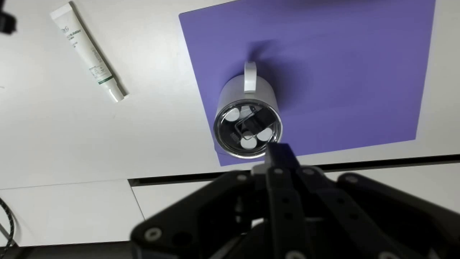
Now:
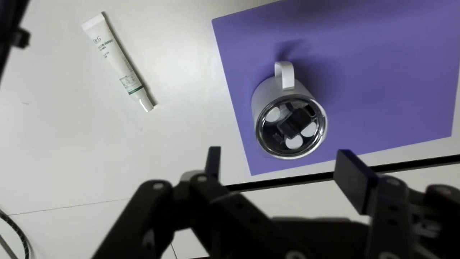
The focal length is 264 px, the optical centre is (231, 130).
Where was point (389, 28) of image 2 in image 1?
[357, 33]
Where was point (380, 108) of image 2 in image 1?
[346, 111]
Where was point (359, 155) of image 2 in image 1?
[325, 154]
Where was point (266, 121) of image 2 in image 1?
[224, 120]
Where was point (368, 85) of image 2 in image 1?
[335, 88]
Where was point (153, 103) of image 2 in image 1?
[123, 93]
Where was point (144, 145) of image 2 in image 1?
[117, 132]
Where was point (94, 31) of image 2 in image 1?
[62, 21]
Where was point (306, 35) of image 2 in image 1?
[274, 35]
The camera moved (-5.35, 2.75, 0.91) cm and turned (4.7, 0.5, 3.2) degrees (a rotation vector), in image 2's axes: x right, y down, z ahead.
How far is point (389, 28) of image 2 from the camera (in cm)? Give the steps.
In image 1: (357, 33)
Lens distortion: small
Without the rotation = (357, 33) rotated by (-4.7, -0.5, -3.2) degrees = (346, 51)
Parallax in x = 346 - 389 = -43 px
Pixels from centre = 346 - 231 = 115 px
Depth = (focal length · move right - pixels from centre · move ahead) / parallax = (264 · (-5.35) - 115 · 0.91) / (-43) = (-1412.4 - 104.65) / (-43) = -1517.05 / (-43) = 35.3 cm
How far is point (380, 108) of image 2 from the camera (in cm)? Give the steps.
In image 1: (346, 111)
Lens distortion: small
Without the rotation = (346, 111) rotated by (-4.7, -0.5, -3.2) degrees = (342, 126)
Parallax in x = 342 - 380 = -38 px
Pixels from centre = 342 - 231 = 111 px
Depth = (focal length · move right - pixels from centre · move ahead) / parallax = (264 · (-5.35) - 111 · 0.91) / (-38) = (-1412.4 - 101.01) / (-38) = -1513.41 / (-38) = 39.8 cm
